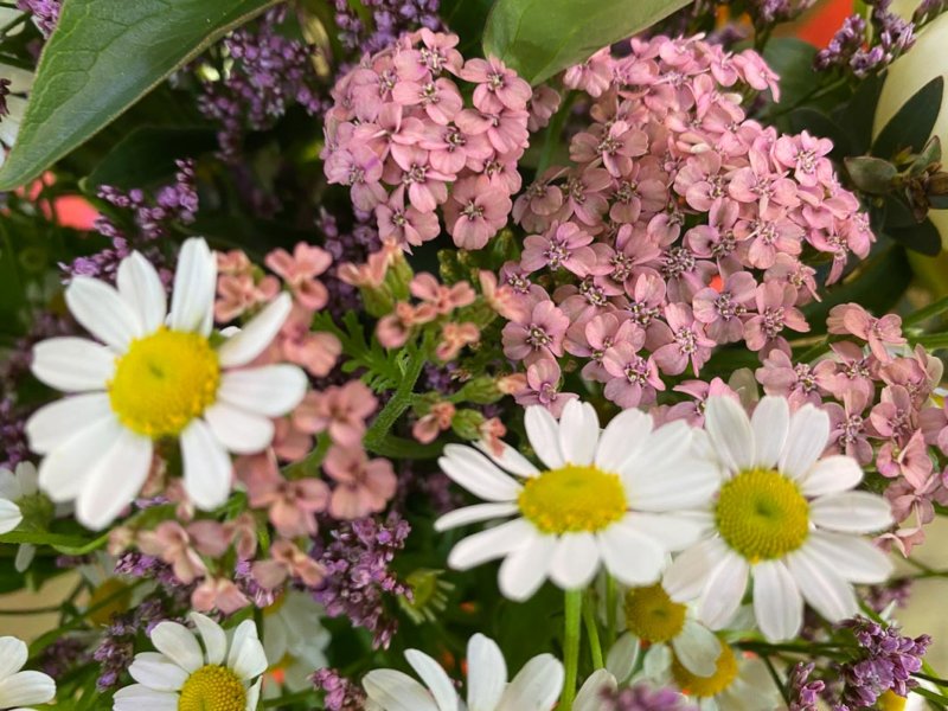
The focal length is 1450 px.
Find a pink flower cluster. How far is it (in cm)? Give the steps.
Location: (671, 225)
Opposite edges: (525, 403), (774, 76)
Apparent span = sqrt((774 - 525)^2 + (403 - 76)^2) = 411 px
Real span: about 4.2 cm
Distance = focal length * real span / apparent span = 1450 * 4.2 / 411 = 14.8 cm
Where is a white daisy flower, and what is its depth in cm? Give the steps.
Location: (154, 388)
Opposite edges: (40, 480), (287, 295)
Apparent span = sqrt((287 - 40)^2 + (480 - 295)^2) = 309 px
Real span: about 2.5 cm
Distance = focal length * real span / apparent span = 1450 * 2.5 / 309 = 11.7 cm
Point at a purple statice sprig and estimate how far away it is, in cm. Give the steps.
Location: (363, 574)
Opposite edges: (365, 518), (375, 646)
Apparent span = sqrt((375 - 365)^2 + (646 - 518)^2) = 128 px
Real span: about 1.4 cm
Distance = focal length * real span / apparent span = 1450 * 1.4 / 128 = 15.9 cm
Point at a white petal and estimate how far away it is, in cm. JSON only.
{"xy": [114, 480], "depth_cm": 11.4}
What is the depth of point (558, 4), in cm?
14.4
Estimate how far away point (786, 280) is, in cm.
14.9
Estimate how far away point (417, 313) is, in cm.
12.0
